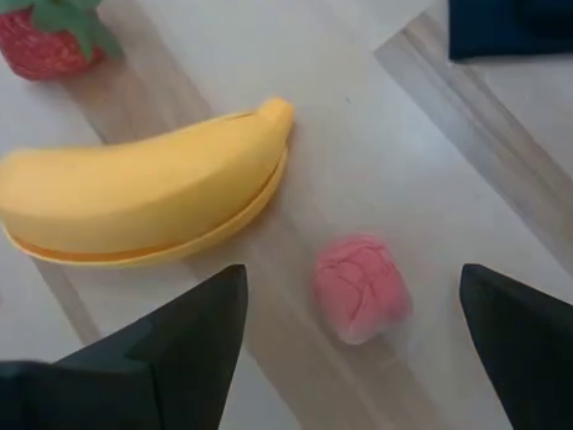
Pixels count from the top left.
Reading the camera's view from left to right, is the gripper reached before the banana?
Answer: No
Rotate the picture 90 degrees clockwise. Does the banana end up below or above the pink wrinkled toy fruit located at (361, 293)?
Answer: Above
